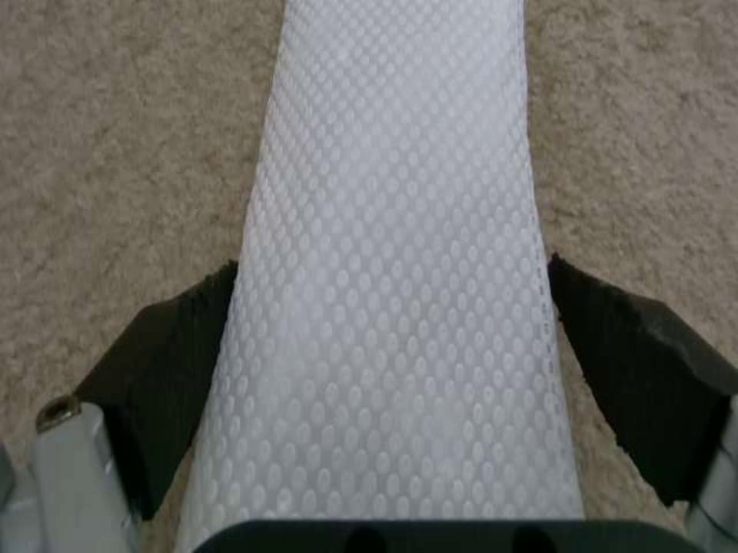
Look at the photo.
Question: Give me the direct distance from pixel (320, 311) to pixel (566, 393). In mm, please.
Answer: 86

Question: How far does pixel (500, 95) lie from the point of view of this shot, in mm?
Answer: 138

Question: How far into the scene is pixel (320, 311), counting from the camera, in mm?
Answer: 103

